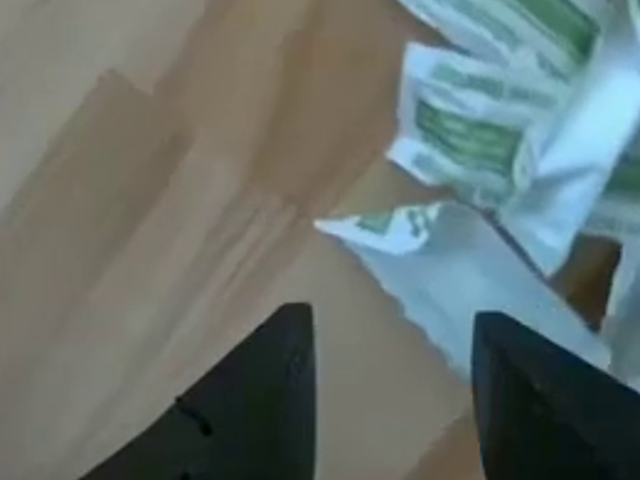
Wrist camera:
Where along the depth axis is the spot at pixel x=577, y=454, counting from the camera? Seen from the camera, the spot at pixel x=577, y=454 lies at a depth of 74 mm.
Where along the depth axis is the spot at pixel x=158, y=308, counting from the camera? Seen from the camera, the spot at pixel x=158, y=308 lies at a depth of 140 mm.
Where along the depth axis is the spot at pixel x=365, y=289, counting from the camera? Seen from the camera, the spot at pixel x=365, y=289 lies at a depth of 139 mm.
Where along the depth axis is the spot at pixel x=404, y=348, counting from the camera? Seen from the camera, the spot at pixel x=404, y=348 lies at a depth of 143 mm.
